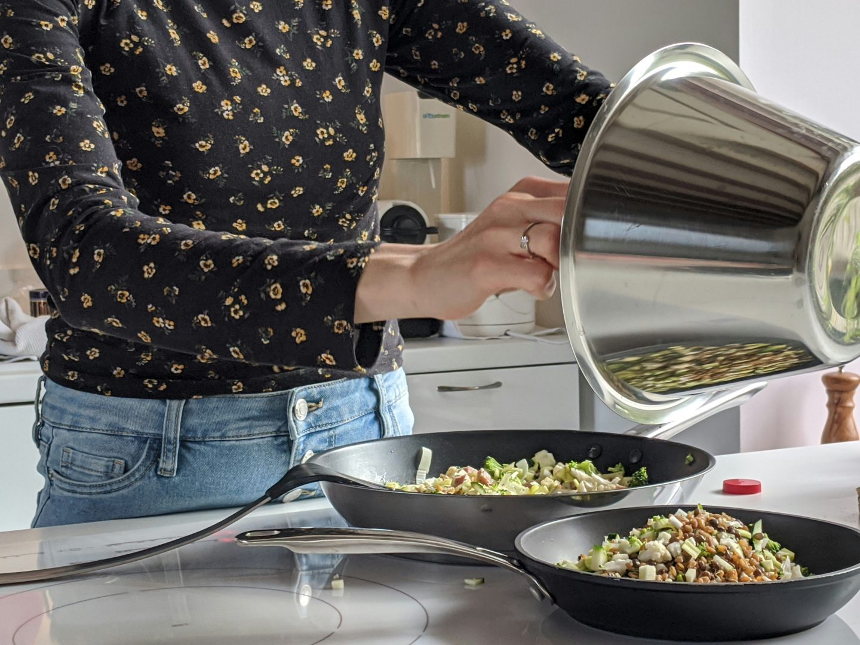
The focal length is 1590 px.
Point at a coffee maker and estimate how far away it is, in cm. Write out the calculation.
Pixel: (414, 176)
Edges: (411, 336), (416, 92)
Apparent size = √((416 - 411)² + (336 - 92)²) = 244 px
True size ≈ 40.1 cm
Distance from the camera = focal length · true size / apparent size = 1590 · 40.1 / 244 = 261.3 cm
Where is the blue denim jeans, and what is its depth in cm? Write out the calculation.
Pixel: (197, 445)
Edges: (40, 470), (409, 411)
Apparent size = √((409 - 40)² + (470 - 411)²) = 374 px
True size ≈ 29.3 cm
Distance from the camera = focal length · true size / apparent size = 1590 · 29.3 / 374 = 124.6 cm
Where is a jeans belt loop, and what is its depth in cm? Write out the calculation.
Pixel: (170, 438)
Edges: (166, 476), (175, 400)
Apparent size = √((175 - 166)² + (476 - 400)²) = 77 px
True size ≈ 6.0 cm
Distance from the camera = focal length · true size / apparent size = 1590 · 6.0 / 77 = 123.9 cm
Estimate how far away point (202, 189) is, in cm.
124.6
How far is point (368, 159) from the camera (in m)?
1.324
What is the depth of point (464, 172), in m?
2.792
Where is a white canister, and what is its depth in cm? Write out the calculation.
Pixel: (494, 305)
Edges: (445, 213), (510, 330)
Apparent size = √((510 - 445)² + (330 - 213)²) = 134 px
True size ≈ 20.4 cm
Distance from the camera = focal length · true size / apparent size = 1590 · 20.4 / 134 = 242.1 cm
